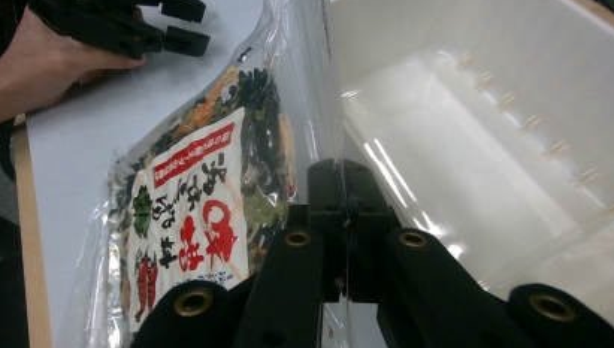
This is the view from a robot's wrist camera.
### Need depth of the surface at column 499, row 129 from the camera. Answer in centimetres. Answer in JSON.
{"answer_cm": 25.6}

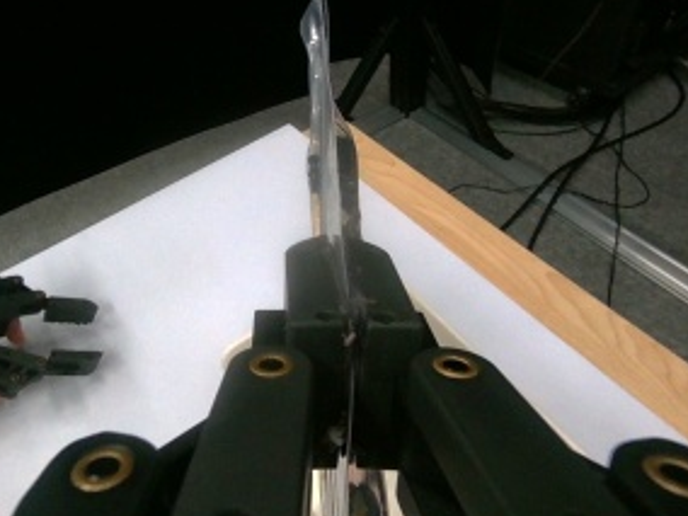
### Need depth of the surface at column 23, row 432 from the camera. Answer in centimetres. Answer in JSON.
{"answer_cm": 38.1}

